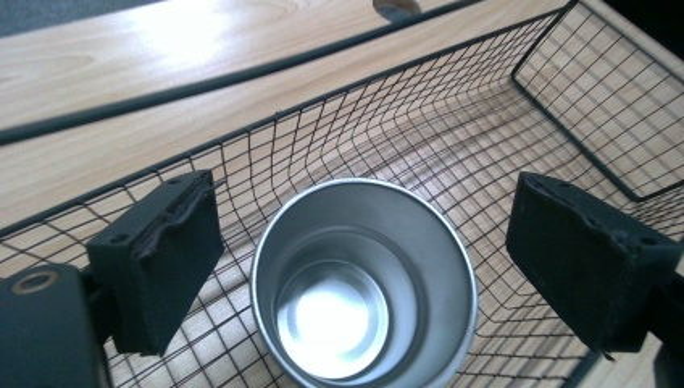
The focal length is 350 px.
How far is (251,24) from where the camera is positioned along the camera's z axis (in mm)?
290

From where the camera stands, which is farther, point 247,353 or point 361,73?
point 361,73

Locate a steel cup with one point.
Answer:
(367, 284)

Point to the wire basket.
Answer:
[486, 122]

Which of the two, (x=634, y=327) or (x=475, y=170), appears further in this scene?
(x=475, y=170)

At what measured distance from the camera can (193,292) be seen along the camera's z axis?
3.25 inches

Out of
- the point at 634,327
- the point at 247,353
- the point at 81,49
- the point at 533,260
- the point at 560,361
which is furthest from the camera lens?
the point at 81,49

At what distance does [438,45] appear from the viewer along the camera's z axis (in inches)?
12.46

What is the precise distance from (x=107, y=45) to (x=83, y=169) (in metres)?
0.104

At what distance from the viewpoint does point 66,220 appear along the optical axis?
0.194 meters

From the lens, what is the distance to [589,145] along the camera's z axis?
0.950 ft

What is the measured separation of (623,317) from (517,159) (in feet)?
0.742

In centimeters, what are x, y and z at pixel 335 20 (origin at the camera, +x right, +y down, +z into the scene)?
(-0.7, -15.5, 31.1)

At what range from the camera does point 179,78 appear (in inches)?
9.93

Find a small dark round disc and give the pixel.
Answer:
(396, 8)

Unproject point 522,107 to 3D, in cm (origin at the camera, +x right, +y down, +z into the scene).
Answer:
(15.4, -7.4, 29.8)

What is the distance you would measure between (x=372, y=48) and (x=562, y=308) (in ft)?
0.884

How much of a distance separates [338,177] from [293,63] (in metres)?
0.130

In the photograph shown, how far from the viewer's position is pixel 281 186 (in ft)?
0.739

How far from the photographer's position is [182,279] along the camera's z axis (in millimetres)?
78
